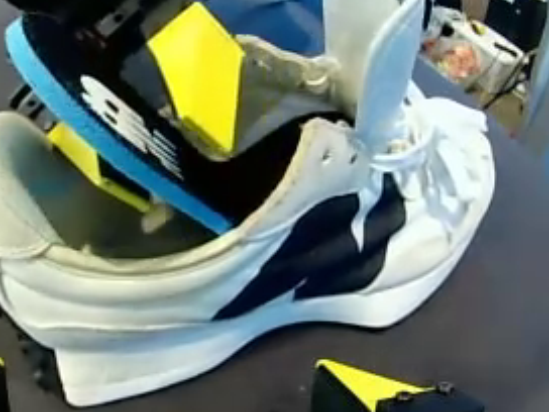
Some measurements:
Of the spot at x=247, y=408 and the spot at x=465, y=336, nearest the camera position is the spot at x=247, y=408.
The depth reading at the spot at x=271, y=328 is 19.4cm.
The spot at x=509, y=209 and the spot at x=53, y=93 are 31.5cm apart.
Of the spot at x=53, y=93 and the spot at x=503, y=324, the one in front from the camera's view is the spot at x=53, y=93.
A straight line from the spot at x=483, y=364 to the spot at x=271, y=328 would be 12.5cm long.
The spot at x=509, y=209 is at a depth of 29.5cm.
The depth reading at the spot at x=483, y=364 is 20.7cm.
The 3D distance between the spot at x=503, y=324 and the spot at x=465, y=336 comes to 3.2cm.
